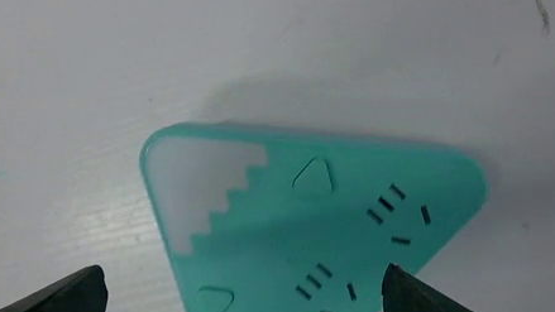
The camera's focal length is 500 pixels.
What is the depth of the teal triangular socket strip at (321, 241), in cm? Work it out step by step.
Physical size ≈ 12.7 cm
Edge pixels: (178, 287), (485, 190)
Size in pixels = √((485 − 178)² + (287 − 190)²) = 322 px
Depth = focal length × physical size / size in pixels = 500 × 12.7 / 322 = 19.7 cm
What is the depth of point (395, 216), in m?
0.19
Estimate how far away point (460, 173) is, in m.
0.19
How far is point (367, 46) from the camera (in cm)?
22.0
